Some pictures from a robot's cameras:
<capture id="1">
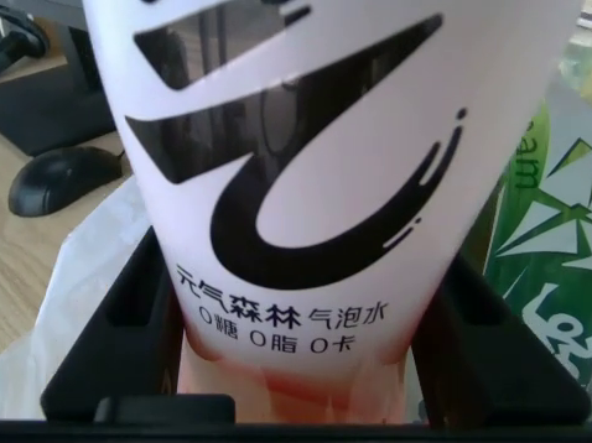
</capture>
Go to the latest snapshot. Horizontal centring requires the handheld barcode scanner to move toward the left.
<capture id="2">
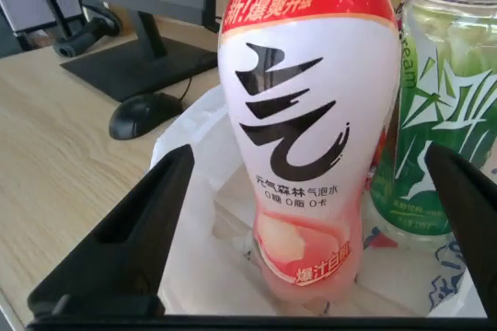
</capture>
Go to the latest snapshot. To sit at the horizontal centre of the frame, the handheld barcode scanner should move right.
